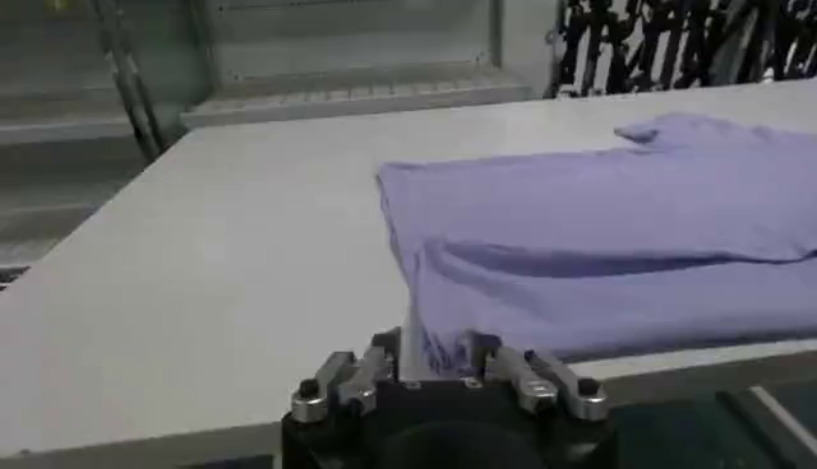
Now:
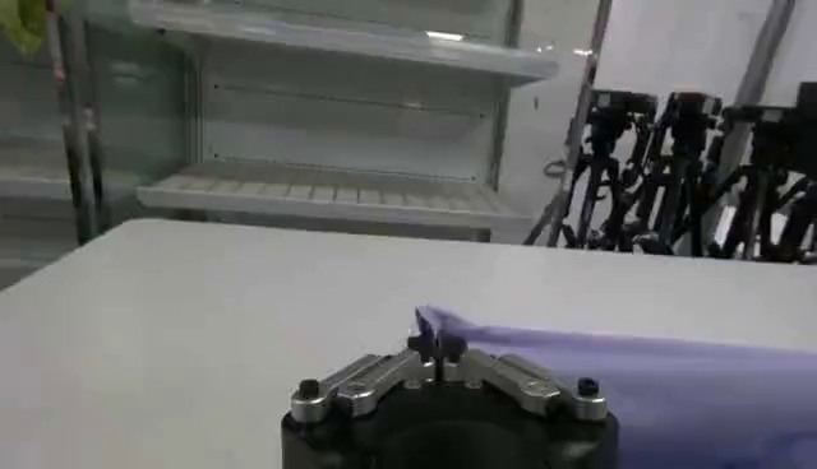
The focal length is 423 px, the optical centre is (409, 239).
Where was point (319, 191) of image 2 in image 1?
[335, 93]
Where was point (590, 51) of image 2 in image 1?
out of view
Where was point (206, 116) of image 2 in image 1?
[217, 41]
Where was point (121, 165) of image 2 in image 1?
[163, 98]
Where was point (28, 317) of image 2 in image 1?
[160, 191]
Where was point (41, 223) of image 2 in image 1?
[107, 166]
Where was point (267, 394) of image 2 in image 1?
[323, 206]
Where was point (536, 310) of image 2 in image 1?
[514, 142]
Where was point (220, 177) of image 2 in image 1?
[245, 96]
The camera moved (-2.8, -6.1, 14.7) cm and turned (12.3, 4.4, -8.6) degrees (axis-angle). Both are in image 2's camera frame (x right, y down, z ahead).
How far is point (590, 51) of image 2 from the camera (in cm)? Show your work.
Same point in image 1: out of view, so can't triangulate
Estimated depth ≈ 82.7 cm
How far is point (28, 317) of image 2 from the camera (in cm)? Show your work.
Same point in image 1: (160, 191)
Lens distortion: small
Corrected for the turn = (160, 191) rotated by (-12.3, -4.4, 8.6) degrees = (121, 241)
Shift in x = 121 - 28 = 93 px
Pixels from centre = 121 - 409 = -288 px
Depth = (focal length · move right - pixels from centre · move ahead) / shift = (423 · (-2.8) - (-288) · 14.7) / 93 = (-1184.4 - (-4233.6)) / 93 = 3049.2 / 93 = 32.8 cm
